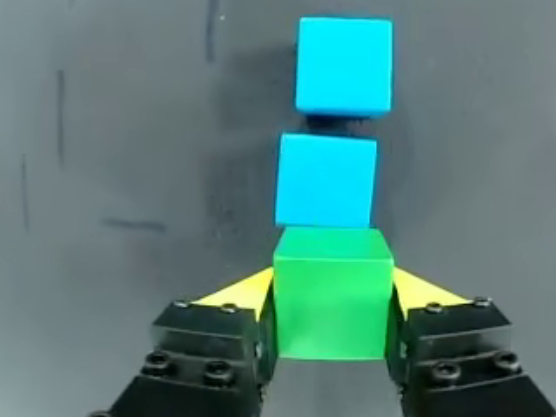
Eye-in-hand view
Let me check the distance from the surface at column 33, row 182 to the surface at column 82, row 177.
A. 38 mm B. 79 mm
A
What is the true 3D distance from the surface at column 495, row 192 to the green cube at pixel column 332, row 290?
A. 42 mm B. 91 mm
B
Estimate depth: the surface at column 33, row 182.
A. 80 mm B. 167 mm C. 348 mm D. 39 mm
B
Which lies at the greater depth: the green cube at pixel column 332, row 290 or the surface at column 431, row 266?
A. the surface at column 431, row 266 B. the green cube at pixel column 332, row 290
A
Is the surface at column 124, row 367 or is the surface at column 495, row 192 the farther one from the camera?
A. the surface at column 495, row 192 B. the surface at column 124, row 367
B
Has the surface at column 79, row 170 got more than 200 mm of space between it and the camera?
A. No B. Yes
A
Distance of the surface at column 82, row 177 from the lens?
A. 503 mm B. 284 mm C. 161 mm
C
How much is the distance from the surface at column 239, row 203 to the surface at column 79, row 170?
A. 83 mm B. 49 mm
A
